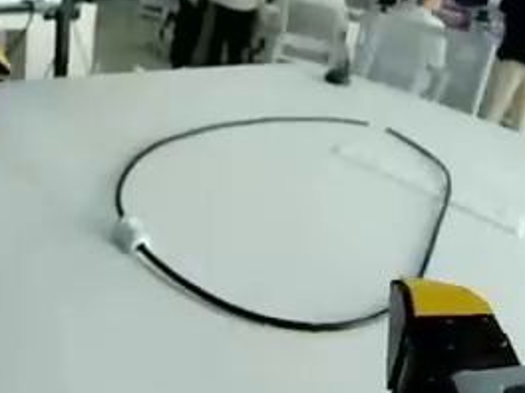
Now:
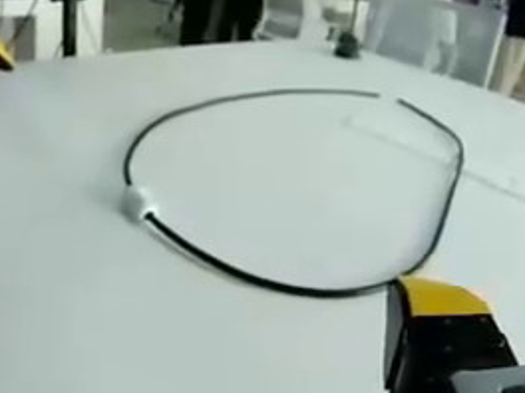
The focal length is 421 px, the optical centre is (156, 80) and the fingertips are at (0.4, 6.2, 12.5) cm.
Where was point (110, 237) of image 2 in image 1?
[101, 266]
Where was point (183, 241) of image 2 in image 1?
[175, 273]
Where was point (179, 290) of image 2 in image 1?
[170, 320]
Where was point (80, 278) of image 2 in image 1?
[72, 308]
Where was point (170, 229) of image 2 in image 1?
[161, 261]
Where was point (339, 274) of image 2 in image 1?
[327, 307]
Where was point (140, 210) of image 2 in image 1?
[132, 240]
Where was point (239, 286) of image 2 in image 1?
[230, 319]
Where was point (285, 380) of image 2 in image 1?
out of view
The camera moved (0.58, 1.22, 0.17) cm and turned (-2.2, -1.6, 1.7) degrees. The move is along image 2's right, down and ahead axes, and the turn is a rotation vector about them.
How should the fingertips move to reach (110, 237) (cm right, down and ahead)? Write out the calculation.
Match in image 1: (101, 266)
Lens distortion: too large to triangulate
Depth: about 28.7 cm
Right of the camera: about -3.3 cm
Down from the camera: about 11.3 cm
Offset = (right, down, depth) - fingertips = (-3.3, 11.3, 28.7) - (0.4, 6.2, 12.5) = (-3.7, 5.1, 16.2) cm
Between the fingers? no
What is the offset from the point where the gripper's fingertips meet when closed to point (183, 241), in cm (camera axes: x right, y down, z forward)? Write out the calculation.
Match in image 1: (175, 273)
Lens distortion: too large to triangulate
Depth: about 27.9 cm
Right of the camera: about 1.9 cm
Down from the camera: about 11.2 cm
Offset = (right, down, depth) - fingertips = (1.9, 11.2, 27.9) - (0.4, 6.2, 12.5) = (1.5, 5.0, 15.4) cm
Between the fingers? no
